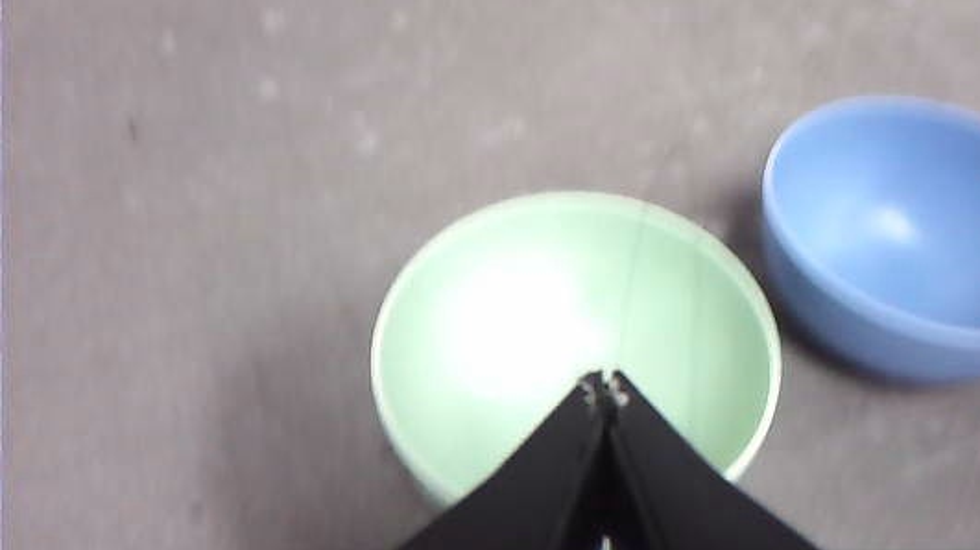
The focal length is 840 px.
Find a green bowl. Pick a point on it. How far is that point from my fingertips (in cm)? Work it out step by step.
Where the fingertips would meet: pixel (604, 399), depth: about 13.3 cm
Green bowl: pixel (573, 338), depth: about 38.3 cm
Ahead = object depth - fingertip depth = 38.3 - 13.3 = 25.0 cm
Right of the fingertips: about -1.4 cm
Down from the fingertips: about 2.3 cm
Total distance = sqrt(ahead^2 + right^2 + down^2) = sqrt(25.0^2 + (-1.4)^2 + 2.3^2) = 25.1 cm
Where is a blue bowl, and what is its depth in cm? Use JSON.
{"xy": [932, 235], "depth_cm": 44.0}
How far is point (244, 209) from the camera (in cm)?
44.7
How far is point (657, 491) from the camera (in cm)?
9.2
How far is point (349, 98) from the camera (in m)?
0.52
